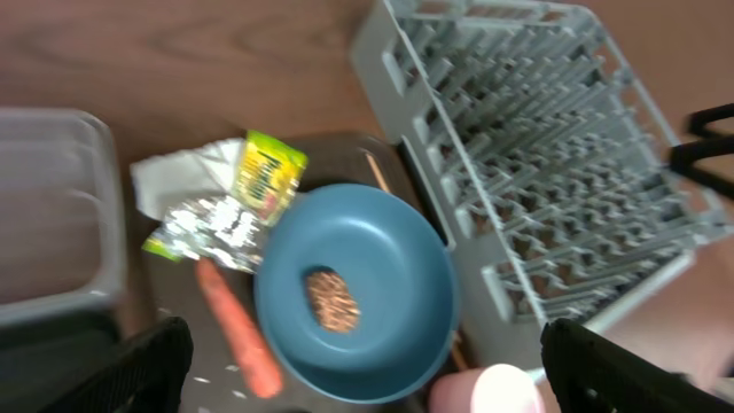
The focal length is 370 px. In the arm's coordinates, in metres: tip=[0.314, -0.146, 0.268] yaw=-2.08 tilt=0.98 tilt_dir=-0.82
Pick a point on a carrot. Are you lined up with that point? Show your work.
Carrot: pixel (256, 361)
Going straight down, the gripper lands at: (234, 373)
Gap right in the picture: about 0.013 m
Gap up in the picture: about 0.008 m
Picture right, in the arm's axes = (cos(yaw), sin(yaw)) = (cos(-2.08), sin(-2.08)) = (-0.487, -0.873)
Picture up, in the arm's axes = (-sin(yaw), cos(yaw)) = (0.873, -0.487)
Move = gap right * picture right + gap up * picture up = 0.013 * (-0.487, -0.873) + 0.008 * (0.873, -0.487) = (0.001, -0.015) m
Target = tip + move = (0.314, -0.146) + (0.001, -0.015) = (0.315, -0.161) m
Distance to move = sqrt(0.001^2 + (-0.015)^2) = 0.015 m
Lined up (within 0.02 m)? 0.015 < 0.02, so yes
